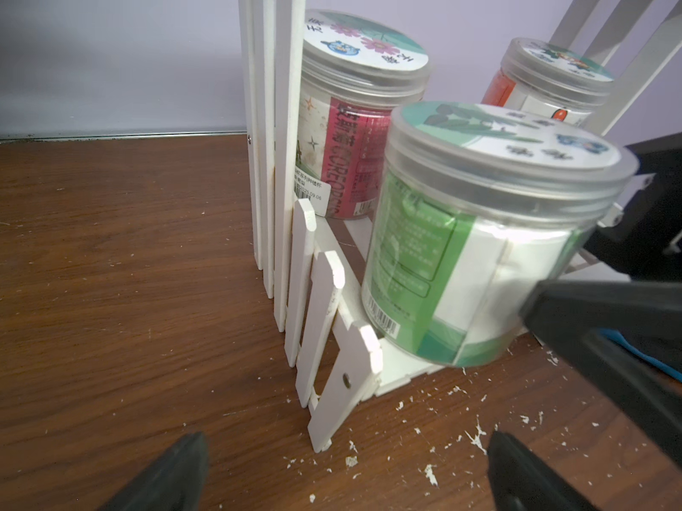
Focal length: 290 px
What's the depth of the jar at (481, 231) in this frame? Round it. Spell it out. Nine centimetres.
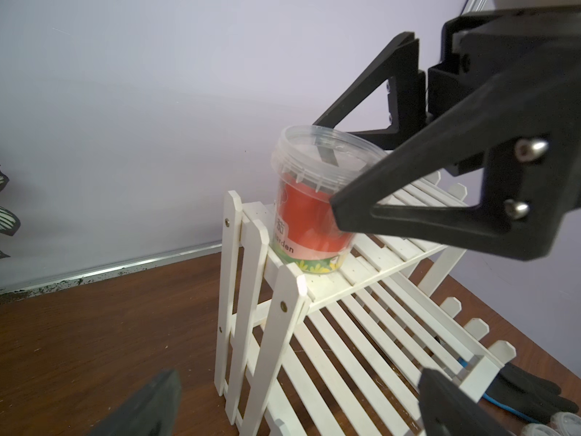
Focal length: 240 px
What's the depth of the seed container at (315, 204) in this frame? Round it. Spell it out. Twelve centimetres.
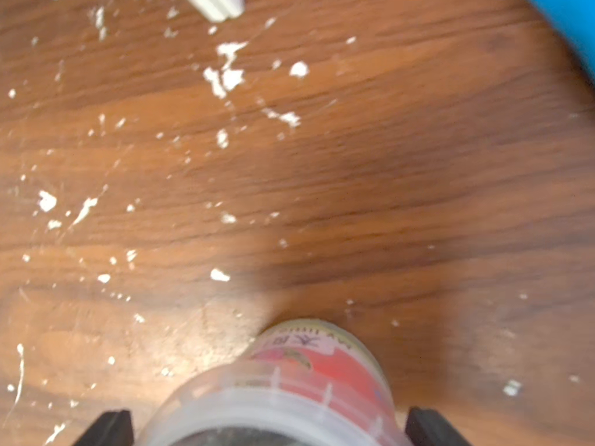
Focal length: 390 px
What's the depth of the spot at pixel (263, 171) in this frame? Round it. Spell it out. Fourteen centimetres.
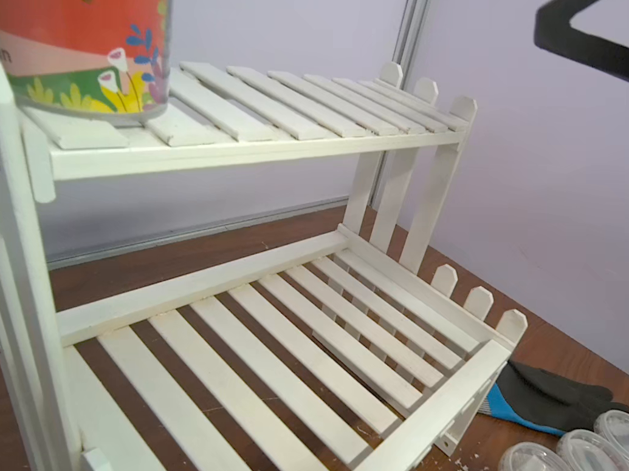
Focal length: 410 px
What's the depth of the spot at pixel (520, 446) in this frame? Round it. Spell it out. Thirty-three centimetres.
